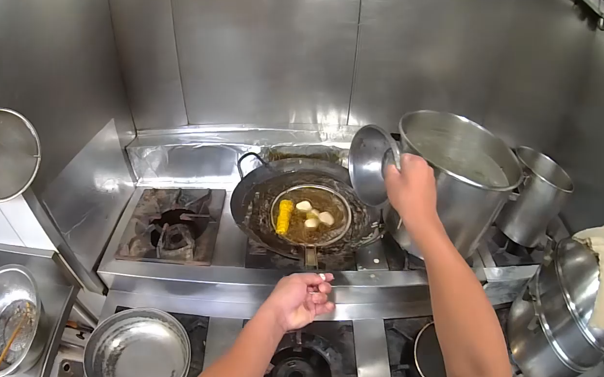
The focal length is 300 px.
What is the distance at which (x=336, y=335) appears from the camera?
0.756m

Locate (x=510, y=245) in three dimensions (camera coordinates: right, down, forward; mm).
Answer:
(734, 173, 845)

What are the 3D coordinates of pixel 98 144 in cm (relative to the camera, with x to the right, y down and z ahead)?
(-59.9, -15.0, 73.6)

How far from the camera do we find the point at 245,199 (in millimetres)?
834

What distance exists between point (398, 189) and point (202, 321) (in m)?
0.622

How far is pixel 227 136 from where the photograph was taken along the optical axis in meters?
0.991

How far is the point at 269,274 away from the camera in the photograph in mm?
771

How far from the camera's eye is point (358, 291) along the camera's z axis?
0.808 m

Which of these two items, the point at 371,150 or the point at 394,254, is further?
the point at 394,254

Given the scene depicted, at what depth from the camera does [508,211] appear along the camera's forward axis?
873mm

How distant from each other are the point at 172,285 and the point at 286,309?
50.8 cm

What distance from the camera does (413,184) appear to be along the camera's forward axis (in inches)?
16.66

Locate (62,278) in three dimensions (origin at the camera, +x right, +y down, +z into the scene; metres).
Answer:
(-0.738, 0.264, 0.676)

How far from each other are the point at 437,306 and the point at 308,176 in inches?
24.89

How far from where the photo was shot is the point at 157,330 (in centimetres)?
64.6

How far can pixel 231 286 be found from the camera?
836 mm

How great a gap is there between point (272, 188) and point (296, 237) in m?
0.186

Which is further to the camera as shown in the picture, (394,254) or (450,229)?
(394,254)

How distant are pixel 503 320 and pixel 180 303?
1.060 meters

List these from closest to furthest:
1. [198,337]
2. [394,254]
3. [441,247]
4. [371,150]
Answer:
[441,247] → [371,150] → [198,337] → [394,254]

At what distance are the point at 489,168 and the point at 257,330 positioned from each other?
73.7 centimetres

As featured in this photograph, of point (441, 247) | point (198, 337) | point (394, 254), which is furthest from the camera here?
point (394, 254)

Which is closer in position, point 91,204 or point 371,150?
point 371,150
